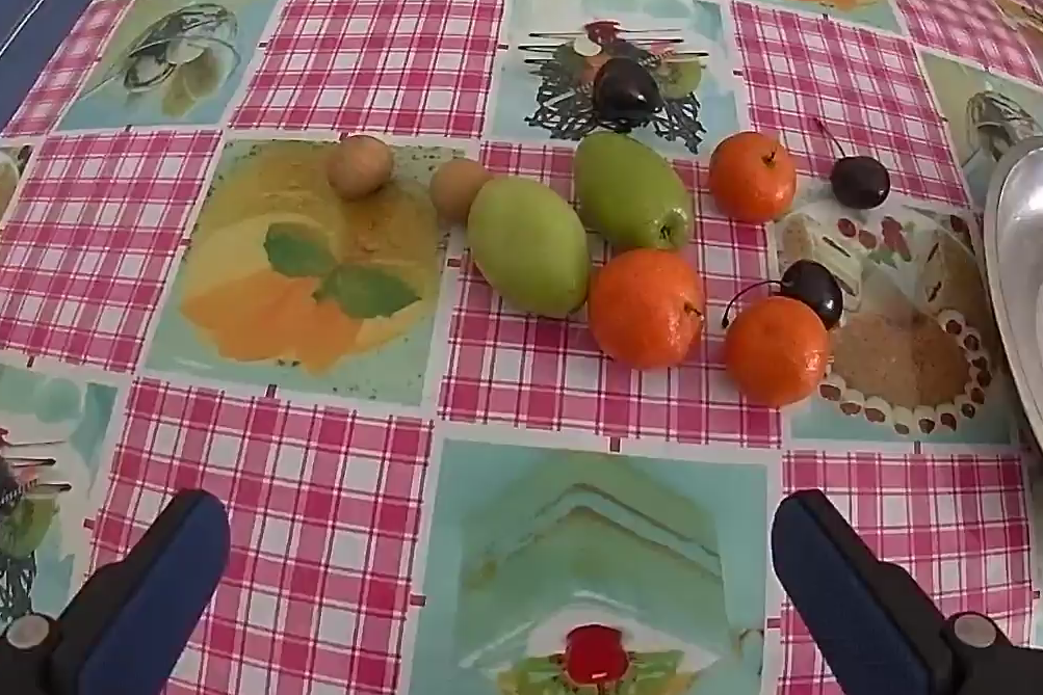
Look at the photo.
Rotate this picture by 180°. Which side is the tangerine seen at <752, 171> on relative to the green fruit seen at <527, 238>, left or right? Left.
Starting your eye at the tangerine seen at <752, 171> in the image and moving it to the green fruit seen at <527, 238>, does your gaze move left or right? Left.
